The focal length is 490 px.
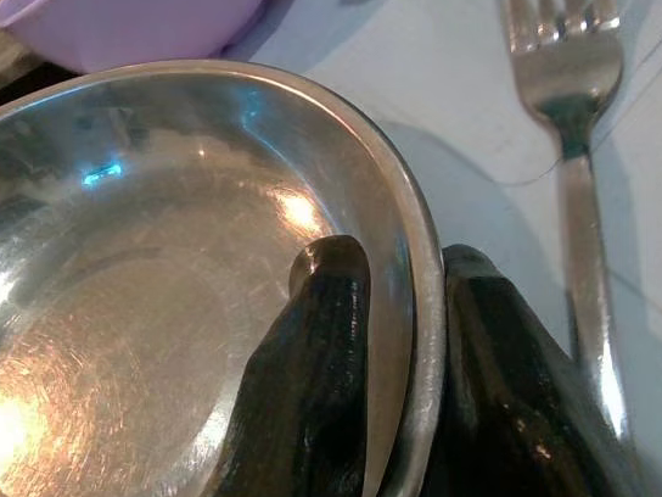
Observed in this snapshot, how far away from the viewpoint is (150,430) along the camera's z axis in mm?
120

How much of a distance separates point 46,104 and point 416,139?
11.5cm

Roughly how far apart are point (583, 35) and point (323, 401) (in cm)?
11.3

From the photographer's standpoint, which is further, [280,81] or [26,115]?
[26,115]

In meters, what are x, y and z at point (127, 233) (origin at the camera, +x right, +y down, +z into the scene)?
(-0.066, -0.005, 0.160)

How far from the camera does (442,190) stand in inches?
4.65

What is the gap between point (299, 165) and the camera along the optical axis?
0.13 m

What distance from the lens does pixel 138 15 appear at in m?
0.18

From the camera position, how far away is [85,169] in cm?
16.4

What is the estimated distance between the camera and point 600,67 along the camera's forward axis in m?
0.11

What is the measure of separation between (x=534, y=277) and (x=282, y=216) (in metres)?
0.07

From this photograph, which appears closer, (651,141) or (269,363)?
(269,363)

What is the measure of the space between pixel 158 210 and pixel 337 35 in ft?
0.29

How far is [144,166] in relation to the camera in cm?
16.1

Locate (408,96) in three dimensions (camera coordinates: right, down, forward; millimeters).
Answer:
(22, -44, 139)

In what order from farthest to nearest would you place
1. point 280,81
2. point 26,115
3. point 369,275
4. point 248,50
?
1. point 248,50
2. point 26,115
3. point 280,81
4. point 369,275

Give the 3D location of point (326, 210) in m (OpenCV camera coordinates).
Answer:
(-0.001, -0.010, 0.129)

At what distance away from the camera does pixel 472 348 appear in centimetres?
6.7

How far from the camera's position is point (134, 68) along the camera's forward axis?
0.476 ft

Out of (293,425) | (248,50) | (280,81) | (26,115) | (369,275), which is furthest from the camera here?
(248,50)

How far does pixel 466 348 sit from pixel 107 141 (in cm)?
13.9

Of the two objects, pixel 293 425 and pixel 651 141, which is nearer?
pixel 293 425
